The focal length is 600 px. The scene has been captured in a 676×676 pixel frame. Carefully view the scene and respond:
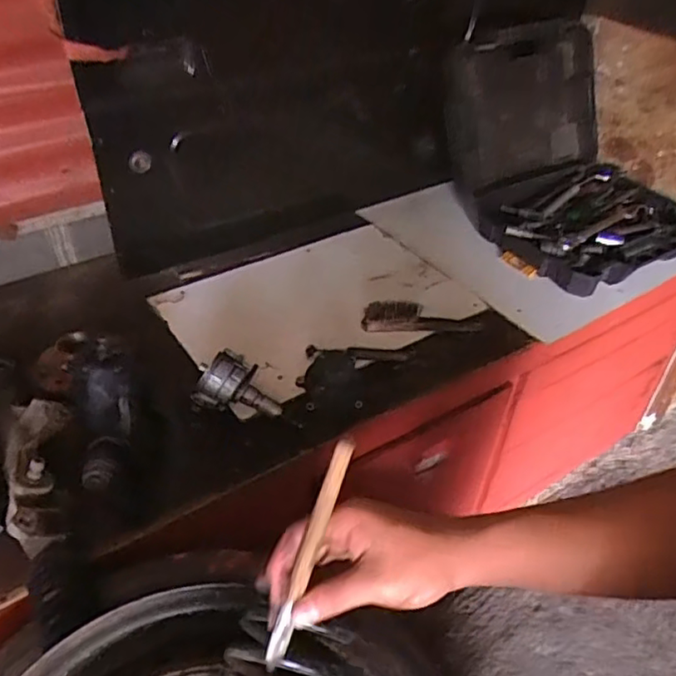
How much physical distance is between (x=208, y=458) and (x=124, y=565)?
0.655 feet

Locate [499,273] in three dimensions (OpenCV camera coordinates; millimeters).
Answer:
(329, -132, 1216)

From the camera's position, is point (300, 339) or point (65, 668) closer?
point (65, 668)

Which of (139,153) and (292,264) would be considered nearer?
(139,153)

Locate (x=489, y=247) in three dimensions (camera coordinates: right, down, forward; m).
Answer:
(0.326, -0.195, 1.285)

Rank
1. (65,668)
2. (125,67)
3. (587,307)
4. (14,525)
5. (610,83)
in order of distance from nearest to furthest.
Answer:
(65,668) → (14,525) → (125,67) → (587,307) → (610,83)

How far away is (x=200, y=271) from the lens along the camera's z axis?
3.793 ft

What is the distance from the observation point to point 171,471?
2.752 feet

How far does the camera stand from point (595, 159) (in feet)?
4.911

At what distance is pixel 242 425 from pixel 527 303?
0.595 metres

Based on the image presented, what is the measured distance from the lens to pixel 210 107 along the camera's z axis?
1047mm

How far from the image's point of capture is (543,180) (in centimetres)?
134.2

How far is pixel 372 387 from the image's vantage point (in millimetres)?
961

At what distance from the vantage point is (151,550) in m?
0.745

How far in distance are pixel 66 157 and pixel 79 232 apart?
6.94 inches

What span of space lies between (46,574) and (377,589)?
0.461 meters

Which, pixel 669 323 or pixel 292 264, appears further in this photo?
pixel 669 323

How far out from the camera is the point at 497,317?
3.586ft

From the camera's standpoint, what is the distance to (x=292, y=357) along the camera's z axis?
102.1cm

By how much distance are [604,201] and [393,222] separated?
0.482 metres

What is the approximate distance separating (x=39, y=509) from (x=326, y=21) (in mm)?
894

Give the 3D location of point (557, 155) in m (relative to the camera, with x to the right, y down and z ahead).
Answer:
(0.547, -0.455, 1.491)

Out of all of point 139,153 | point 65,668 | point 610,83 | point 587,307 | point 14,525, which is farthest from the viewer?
point 610,83
